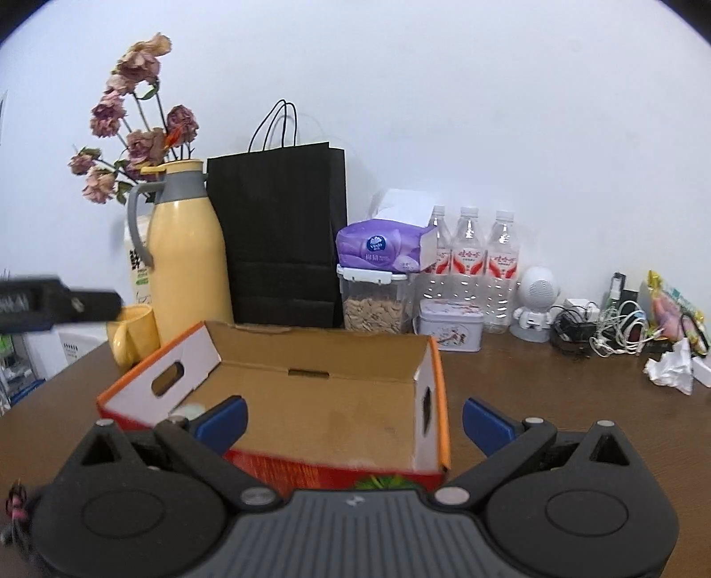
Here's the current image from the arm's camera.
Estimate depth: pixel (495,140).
0.502 metres or so.
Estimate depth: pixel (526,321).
0.567 metres or so.
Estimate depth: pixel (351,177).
0.580 metres or so.
